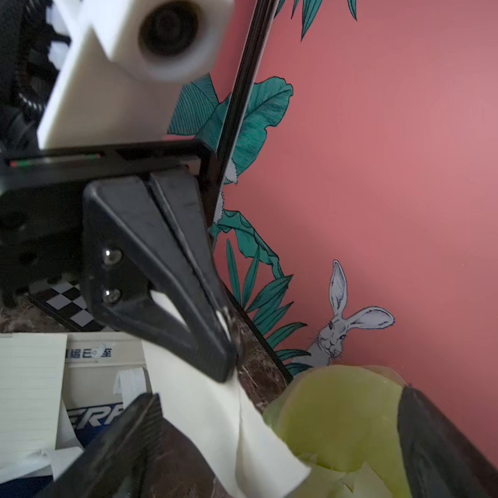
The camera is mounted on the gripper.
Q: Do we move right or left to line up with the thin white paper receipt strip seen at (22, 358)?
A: left
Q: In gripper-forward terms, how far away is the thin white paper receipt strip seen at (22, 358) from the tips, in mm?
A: 156 mm
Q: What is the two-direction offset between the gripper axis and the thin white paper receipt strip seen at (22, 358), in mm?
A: left 251 mm, down 156 mm
